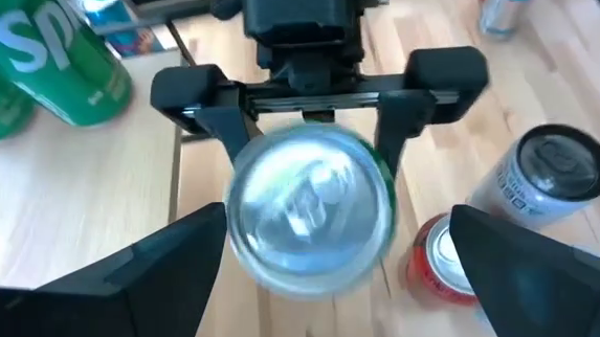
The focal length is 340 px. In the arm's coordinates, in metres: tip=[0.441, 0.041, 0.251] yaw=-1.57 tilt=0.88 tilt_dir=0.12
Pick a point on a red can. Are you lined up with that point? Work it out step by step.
Red can: pixel (435, 271)
Spot straight below the gripper: (341, 227)
Error right in the picture: about 0.055 m
Error up in the picture: about 0.009 m, after correcting for the viewing angle (in raw pixels, the point is below the landing spot)
Picture right, in the arm's axes = (cos(yaw), sin(yaw)) = (cos(-1.57), sin(-1.57)) = (0.001, -1.000)
Picture up, in the arm's axes = (-sin(yaw), cos(yaw)) = (1.000, 0.001)
Move = error right * picture right + error up * picture up = 0.055 * (0.001, -1.000) + 0.009 * (1.000, 0.001) = (0.009, -0.055) m
New position = tip + move = (0.441, 0.041) + (0.009, -0.055) = (0.450, -0.014) m
Length of the move = sqrt(0.009^2 + (-0.055)^2) = 0.056 m
Lined up (within 0.02 m)? 0.056 >= 0.02, so no
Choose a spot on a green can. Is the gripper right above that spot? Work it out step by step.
Green can: pixel (35, 42)
Spot straight below the gripper: (341, 227)
Error right in the picture: about -0.176 m
Error up in the picture: about 0.120 m
Picture right, in the arm's axes = (cos(yaw), sin(yaw)) = (cos(-1.57), sin(-1.57)) = (0.001, -1.000)
Picture up, in the arm's axes = (-sin(yaw), cos(yaw)) = (1.000, 0.001)
Move = error right * picture right + error up * picture up = -0.176 * (0.001, -1.000) + 0.120 * (1.000, 0.001) = (0.120, 0.176) m
New position = tip + move = (0.441, 0.041) + (0.120, 0.176) = (0.561, 0.217) m
Length of the move = sqrt(0.120^2 + 0.176^2) = 0.213 m
Lined up (within 0.02 m)? 0.213 >= 0.02, so no
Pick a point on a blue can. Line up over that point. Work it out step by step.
Blue can: pixel (94, 8)
Spot straight below the gripper: (341, 227)
Error right in the picture: about -0.266 m
Error up in the picture: about 0.292 m
Picture right, in the arm's axes = (cos(yaw), sin(yaw)) = (cos(-1.57), sin(-1.57)) = (0.001, -1.000)
Picture up, in the arm's axes = (-sin(yaw), cos(yaw)) = (1.000, 0.001)
Move = error right * picture right + error up * picture up = -0.266 * (0.001, -1.000) + 0.292 * (1.000, 0.001) = (0.292, 0.266) m
New position = tip + move = (0.441, 0.041) + (0.292, 0.266) = (0.733, 0.307) m
Length of the move = sqrt(0.292^2 + 0.266^2) = 0.395 m
Lined up before moving (within 0.02 m)? 0.395 >= 0.02, so no
